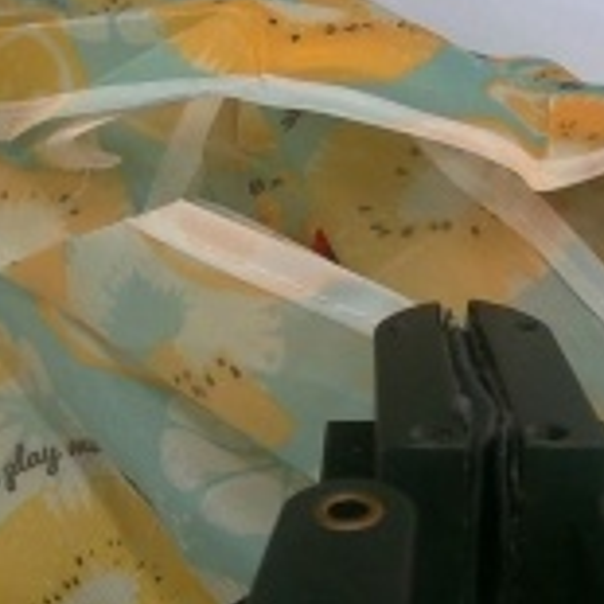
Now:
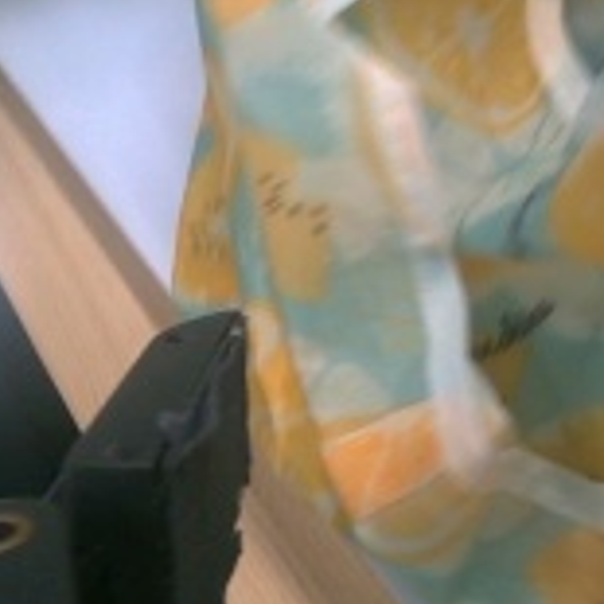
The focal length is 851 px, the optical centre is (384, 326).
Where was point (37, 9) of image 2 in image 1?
out of view
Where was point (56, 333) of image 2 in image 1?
out of view
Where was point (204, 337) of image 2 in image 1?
on the gripper
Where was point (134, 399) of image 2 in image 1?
on the gripper
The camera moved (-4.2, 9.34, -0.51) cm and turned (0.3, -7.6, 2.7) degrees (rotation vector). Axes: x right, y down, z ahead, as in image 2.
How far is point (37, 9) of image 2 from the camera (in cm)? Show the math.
In image 1: out of view, so can't triangulate
Depth ≈ 28.0 cm
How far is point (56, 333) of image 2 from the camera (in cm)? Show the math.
In image 1: out of view, so can't triangulate
Depth ≈ 22.0 cm
